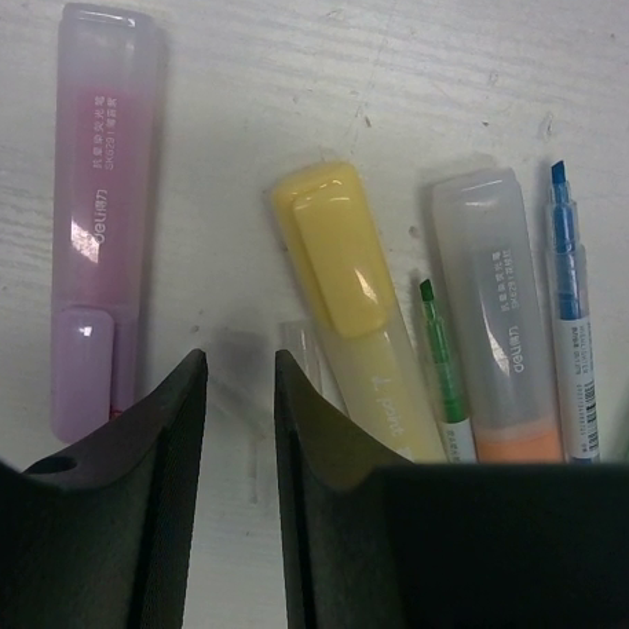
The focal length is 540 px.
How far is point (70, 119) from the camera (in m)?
0.130
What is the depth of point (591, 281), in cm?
15.9
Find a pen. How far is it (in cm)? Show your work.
Location: (574, 354)
Edge pixels: (553, 313), (588, 311)
Size in the image = sqrt((588 - 553)**2 + (313 - 311)**2) = 35 px
Real size ~ 1.0 cm
Distance = focal length * real size / size in the image = 540 * 1.0 / 35 = 15.4 cm
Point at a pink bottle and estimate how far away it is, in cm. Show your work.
Location: (106, 99)
Edge pixels: (54, 222), (145, 225)
Size in the image = sqrt((145 - 54)**2 + (225 - 222)**2) = 91 px
Real size ~ 2.3 cm
Distance = focal length * real size / size in the image = 540 * 2.3 / 91 = 13.6 cm
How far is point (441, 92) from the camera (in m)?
0.142
